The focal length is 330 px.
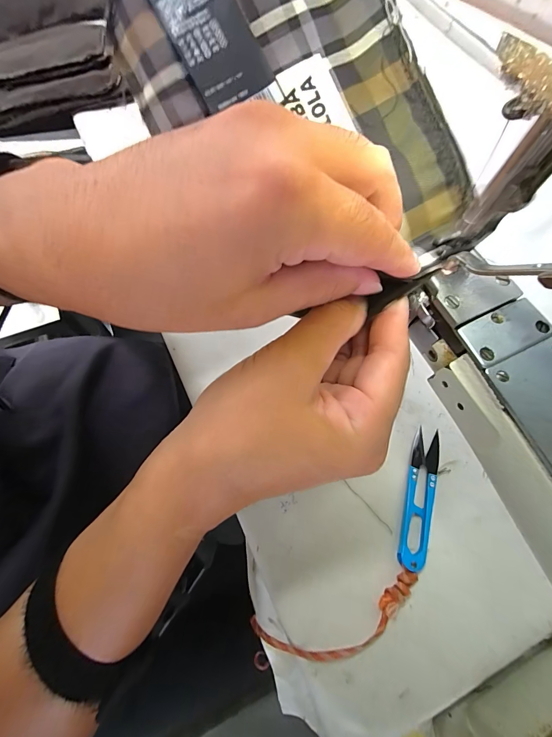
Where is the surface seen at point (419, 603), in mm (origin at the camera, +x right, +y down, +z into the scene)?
(97, 159, 230)

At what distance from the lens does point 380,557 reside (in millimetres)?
237

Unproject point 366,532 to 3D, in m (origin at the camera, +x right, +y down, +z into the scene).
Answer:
(0.065, 0.118, 0.243)

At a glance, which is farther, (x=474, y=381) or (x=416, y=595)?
(x=416, y=595)

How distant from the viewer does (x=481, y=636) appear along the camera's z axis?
0.733ft

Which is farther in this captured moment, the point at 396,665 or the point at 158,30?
the point at 396,665

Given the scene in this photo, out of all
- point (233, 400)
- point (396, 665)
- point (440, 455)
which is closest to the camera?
point (233, 400)

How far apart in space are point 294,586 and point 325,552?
0.03 metres

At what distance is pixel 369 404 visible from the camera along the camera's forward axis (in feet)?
0.47

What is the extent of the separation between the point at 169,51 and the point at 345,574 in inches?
12.55

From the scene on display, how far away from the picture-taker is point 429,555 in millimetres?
241

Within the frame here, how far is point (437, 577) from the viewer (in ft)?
0.78

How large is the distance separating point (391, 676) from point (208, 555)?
13.5 cm

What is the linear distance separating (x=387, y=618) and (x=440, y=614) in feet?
0.12

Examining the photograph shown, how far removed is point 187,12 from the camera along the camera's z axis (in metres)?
0.15

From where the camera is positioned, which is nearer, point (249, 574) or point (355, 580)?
point (355, 580)

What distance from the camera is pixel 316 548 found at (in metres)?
0.24

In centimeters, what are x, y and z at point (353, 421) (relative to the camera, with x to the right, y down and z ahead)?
(3.2, 2.2, 14.0)

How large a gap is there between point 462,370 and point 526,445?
0.04 m

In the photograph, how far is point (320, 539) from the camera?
0.24 meters

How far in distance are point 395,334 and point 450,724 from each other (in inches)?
10.06

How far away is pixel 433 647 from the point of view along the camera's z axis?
0.22 m

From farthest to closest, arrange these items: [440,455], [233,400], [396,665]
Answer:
[440,455]
[396,665]
[233,400]
